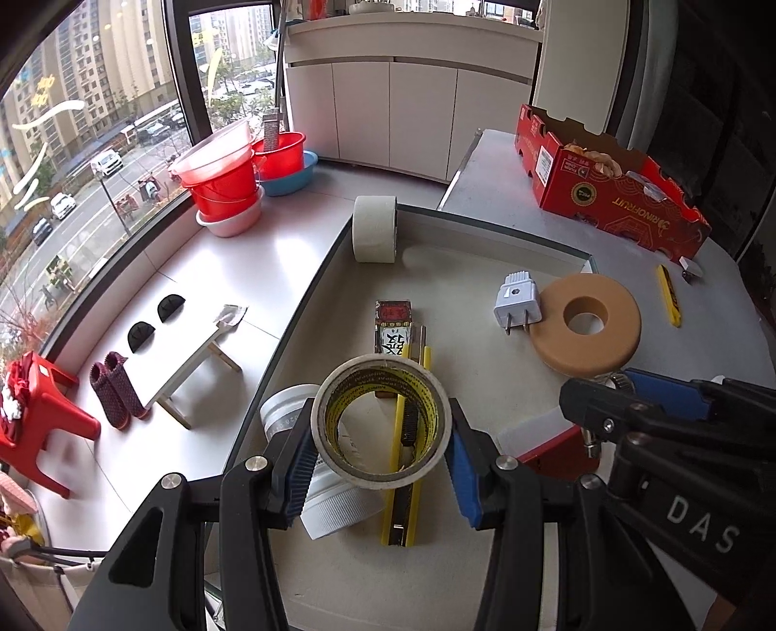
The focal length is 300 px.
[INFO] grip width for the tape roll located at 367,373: 46 mm.
